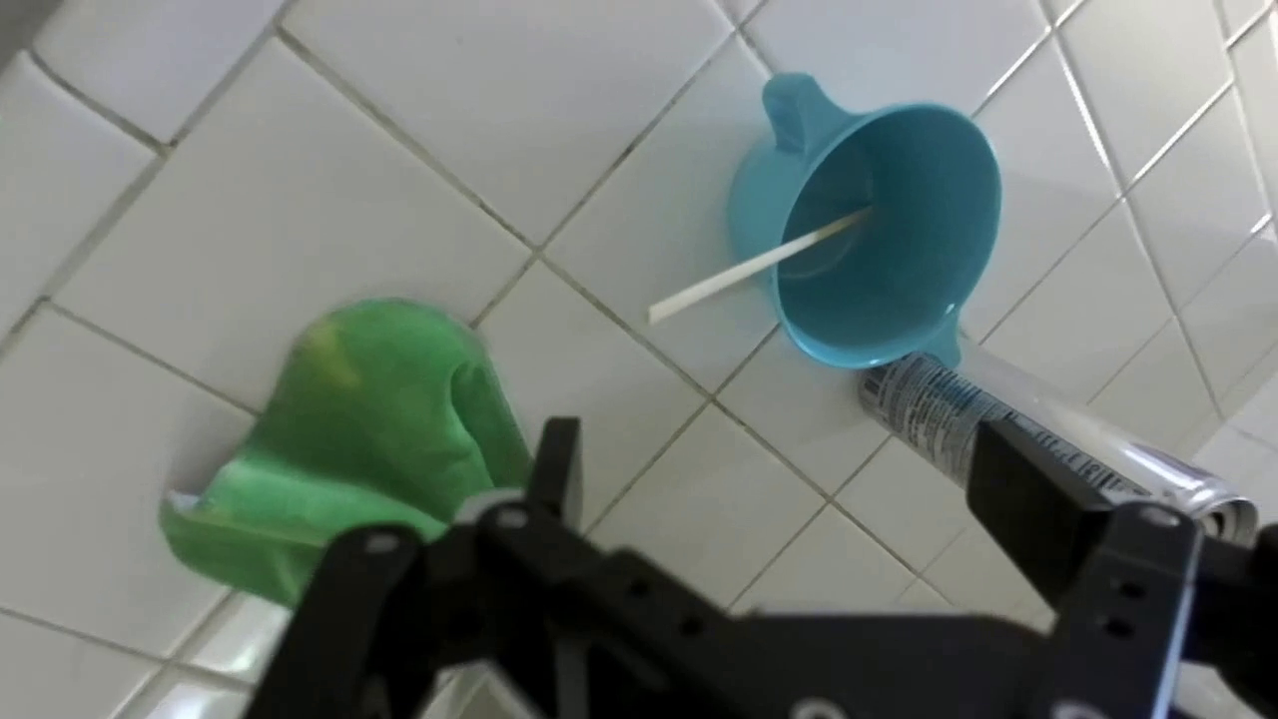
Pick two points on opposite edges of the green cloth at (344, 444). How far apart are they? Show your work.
Real span ~ 13.3 cm
Endpoints: (163, 532), (494, 372)
Span in the image = sqrt((494 - 163)**2 + (532 - 372)**2) = 368 px
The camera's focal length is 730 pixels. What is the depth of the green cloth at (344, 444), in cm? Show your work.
Distance from the camera = focal length * real span / span in the image = 730 * 13.3 / 368 = 26.4 cm
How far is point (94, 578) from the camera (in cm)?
27.5
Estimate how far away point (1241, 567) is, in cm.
11.1
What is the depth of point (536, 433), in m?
0.318
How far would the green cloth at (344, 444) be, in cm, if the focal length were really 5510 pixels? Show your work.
Distance from the camera = focal length * real span / span in the image = 5510 * 13.3 / 368 = 199.1 cm
